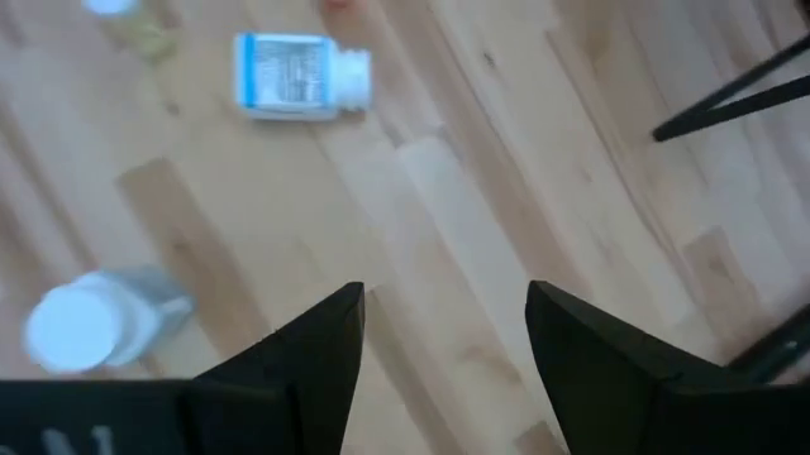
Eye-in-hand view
Operator: For the next grasp on the labelled white bottle at (105,316), shift left or shift right? Reply in plain English.
Robot: Easy: left.
Operator: Determine the lateral and vertical displacement of the end effector required to align it with the small pale bottle at (133,20) in the gripper's own frame. Report lengths in centimetres. Reply in plain English.
Robot: The offset is 17.6 centimeters left and 8.7 centimeters up.
Operator: left or right of the jaws: the white cap at (352,87)
Reply in plain English.
Robot: Left, that's it.
Operator: Which vertical way does the arm shift, in its camera's picture, to aim straight at the labelled white bottle at (105,316)? Reply in plain English.
Robot: Down, in the camera frame.
Operator: Along the tool's pointing axis, how far past the tip is the white cap at (352,87), in centimetres? Reply in plain English.
Robot: About 18.8 centimeters.
Operator: With 10 centimeters more along my pointing direction, would I still be short of the small pale bottle at (133,20)? Reply YES or NO.
Robot: YES
